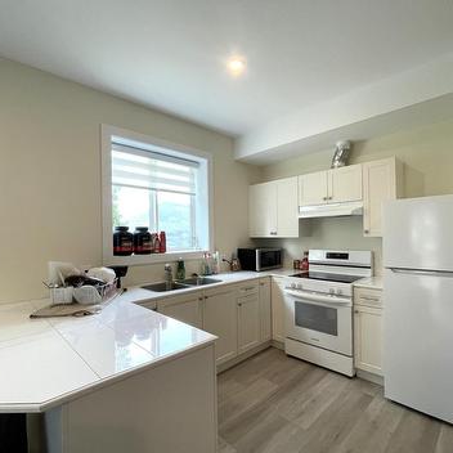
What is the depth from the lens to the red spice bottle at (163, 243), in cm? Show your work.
Opposite edges: (162, 230), (163, 253)
Real size across the line of sight ≈ 24.4 cm
Size in the image = √((163 - 162)² + (253 - 230)²) = 23 px
Focal length ≈ 260 px
Distance = focal length · real size / size in the image = 260 · 24.4 / 23 = 275.8 cm
